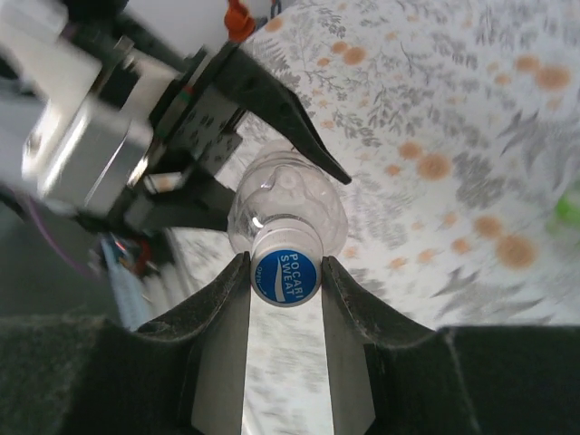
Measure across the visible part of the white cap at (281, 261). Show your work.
Actual size ≈ 2.6 cm
Edge pixels: (252, 260), (320, 264)
Apparent size = √((320 − 252)² + (264 − 260)²) = 68 px
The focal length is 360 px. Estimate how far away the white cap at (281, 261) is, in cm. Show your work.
Depth = focal length × actual size ÷ apparent size = 360 × 2.6 ÷ 68 = 13.8 cm
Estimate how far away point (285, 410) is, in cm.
39.9
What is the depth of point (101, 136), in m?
0.12
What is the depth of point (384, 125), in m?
0.54
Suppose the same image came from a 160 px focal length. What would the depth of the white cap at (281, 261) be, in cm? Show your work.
Depth = focal length × actual size ÷ apparent size = 160 × 2.6 ÷ 68 = 6.1 cm
